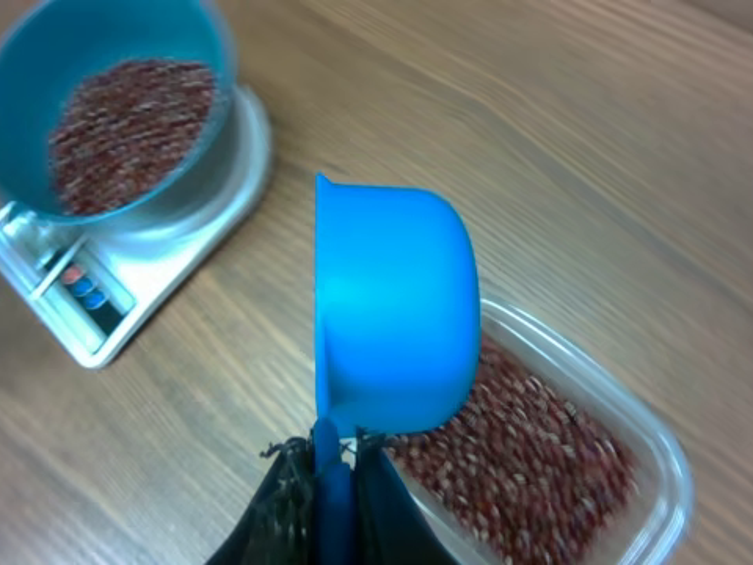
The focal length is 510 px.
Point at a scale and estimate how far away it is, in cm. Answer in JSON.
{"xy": [130, 259], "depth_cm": 36.1}
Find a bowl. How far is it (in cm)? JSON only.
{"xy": [107, 94], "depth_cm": 35.8}
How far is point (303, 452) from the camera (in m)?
0.085
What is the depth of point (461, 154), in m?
0.365
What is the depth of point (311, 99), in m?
0.397
